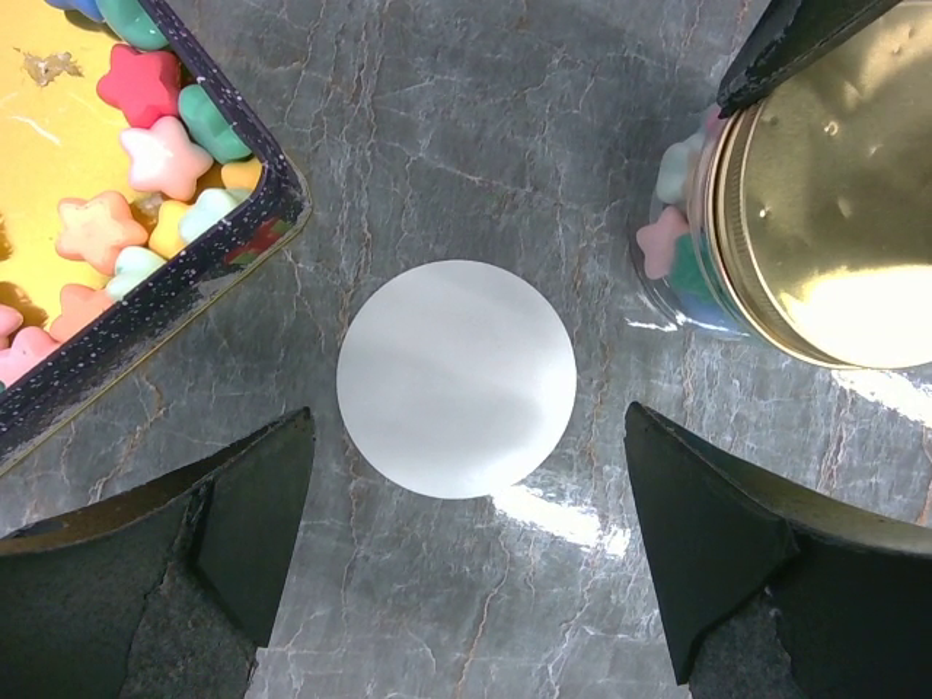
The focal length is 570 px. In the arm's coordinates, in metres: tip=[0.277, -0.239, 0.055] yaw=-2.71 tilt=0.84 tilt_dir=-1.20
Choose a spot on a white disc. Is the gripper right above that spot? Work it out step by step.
White disc: pixel (457, 364)
Spot straight below the gripper: (461, 400)
Offset right in the image ~ -0.001 m
Offset up in the image ~ 0.013 m
Image right, in the arm's axes = (cos(yaw), sin(yaw)) = (cos(-2.71), sin(-2.71)) = (-0.908, -0.418)
Image up, in the arm's axes = (-sin(yaw), cos(yaw)) = (0.418, -0.908)
Move = offset right * image right + offset up * image up = -0.001 * (-0.908, -0.418) + 0.013 * (0.418, -0.908) = (0.006, -0.011) m
New position = tip + move = (0.277, -0.239) + (0.006, -0.011) = (0.283, -0.250) m
Distance to move = sqrt(0.006**2 + (-0.011)**2) = 0.013 m
Lined up (within 0.02 m)? 0.013 < 0.02, so yes
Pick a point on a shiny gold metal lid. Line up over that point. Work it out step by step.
Shiny gold metal lid: pixel (823, 182)
Spot straight below the gripper: (461, 400)
Offset right in the image ~ 0.079 m
Offset up in the image ~ 0.057 m
Image right, in the arm's axes = (cos(yaw), sin(yaw)) = (cos(-2.71), sin(-2.71)) = (-0.908, -0.418)
Image up, in the arm's axes = (-sin(yaw), cos(yaw)) = (0.418, -0.908)
Move = offset right * image right + offset up * image up = 0.079 * (-0.908, -0.418) + 0.057 * (0.418, -0.908) = (-0.048, -0.085) m
New position = tip + move = (0.277, -0.239) + (-0.048, -0.085) = (0.229, -0.324) m
Distance to move = sqrt((-0.048)**2 + (-0.085)**2) = 0.098 m
Lined up to begin with (within 0.02 m)? 0.098 >= 0.02, so no
